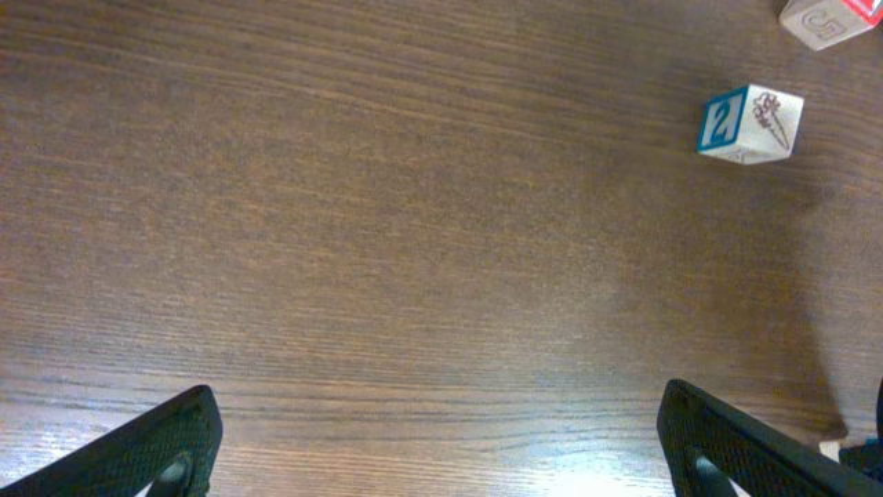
(1) Which side of the blue-and-white cube located at <752, 116> do I nudge, right or left, so it ends up farther from the middle of the image?
Solution: Left
(2) Swinging the camera left or right would put the pale cube located at <822, 21> closer to the centre of view. Which is it?
Solution: Right
